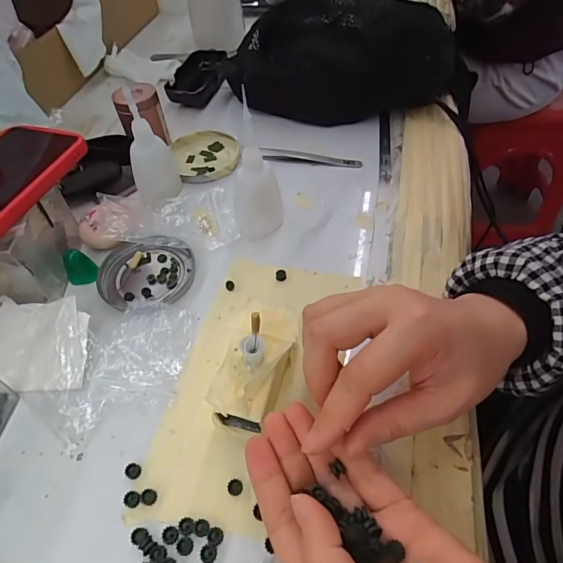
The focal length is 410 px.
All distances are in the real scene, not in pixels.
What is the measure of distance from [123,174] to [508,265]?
14.41 inches

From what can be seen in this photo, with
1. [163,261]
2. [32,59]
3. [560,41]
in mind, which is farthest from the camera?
[560,41]

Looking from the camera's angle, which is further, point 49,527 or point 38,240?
point 38,240

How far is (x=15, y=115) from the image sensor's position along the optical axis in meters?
0.42

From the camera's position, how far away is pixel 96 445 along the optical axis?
264 millimetres

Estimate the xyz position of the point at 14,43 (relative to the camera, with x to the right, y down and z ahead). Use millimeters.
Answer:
(-309, -275, 473)

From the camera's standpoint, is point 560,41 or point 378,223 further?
point 560,41

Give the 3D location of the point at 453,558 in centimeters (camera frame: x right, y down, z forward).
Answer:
(7.2, 11.6, 17.2)

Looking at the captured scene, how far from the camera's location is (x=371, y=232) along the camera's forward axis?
364mm

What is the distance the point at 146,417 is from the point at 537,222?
1.24m

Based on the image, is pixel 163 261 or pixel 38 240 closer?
pixel 38 240

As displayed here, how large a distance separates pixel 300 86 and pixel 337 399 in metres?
0.38

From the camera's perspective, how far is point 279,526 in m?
0.19

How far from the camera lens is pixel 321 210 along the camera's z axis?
0.39 metres

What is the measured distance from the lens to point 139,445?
0.26 metres

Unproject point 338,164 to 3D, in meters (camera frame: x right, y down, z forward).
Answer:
(0.059, -0.121, 0.424)

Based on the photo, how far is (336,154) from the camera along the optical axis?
0.43 meters

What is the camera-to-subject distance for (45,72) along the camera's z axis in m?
0.51

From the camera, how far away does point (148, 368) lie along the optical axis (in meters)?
0.29

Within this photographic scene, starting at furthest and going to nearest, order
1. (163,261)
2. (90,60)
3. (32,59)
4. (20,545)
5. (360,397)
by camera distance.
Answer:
(90,60) → (32,59) → (163,261) → (20,545) → (360,397)

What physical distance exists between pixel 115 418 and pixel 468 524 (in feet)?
0.73

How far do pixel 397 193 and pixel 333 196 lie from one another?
2.37 inches

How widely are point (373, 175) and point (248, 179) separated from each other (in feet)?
0.48
